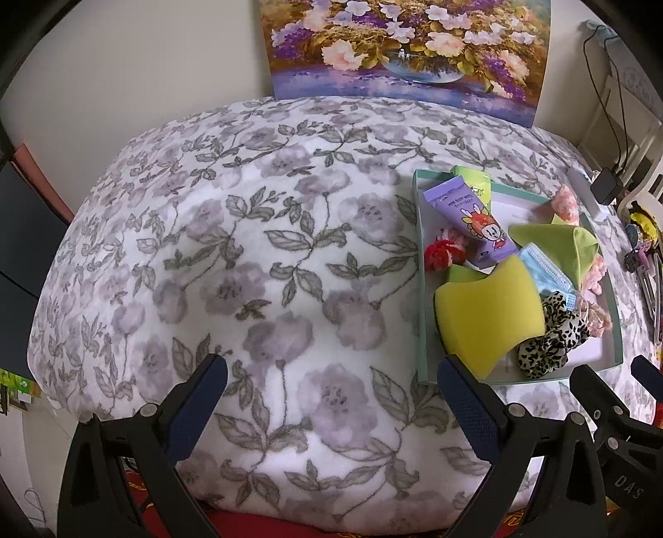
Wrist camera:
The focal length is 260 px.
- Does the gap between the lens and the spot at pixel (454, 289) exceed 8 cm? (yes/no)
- Yes
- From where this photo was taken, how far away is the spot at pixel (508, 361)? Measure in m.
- 0.191 m
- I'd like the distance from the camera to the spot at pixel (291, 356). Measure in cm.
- 21.5 cm
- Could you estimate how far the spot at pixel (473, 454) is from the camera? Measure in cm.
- 16.0 cm
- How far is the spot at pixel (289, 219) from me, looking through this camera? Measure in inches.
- 11.1 in
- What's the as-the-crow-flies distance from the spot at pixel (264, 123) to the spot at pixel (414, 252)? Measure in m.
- 0.364 m
